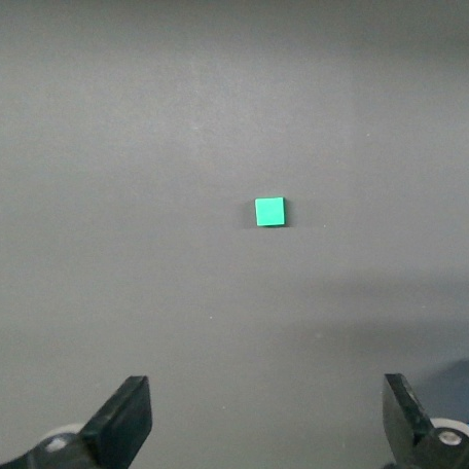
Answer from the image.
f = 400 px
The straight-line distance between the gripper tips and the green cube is 15.7 inches.
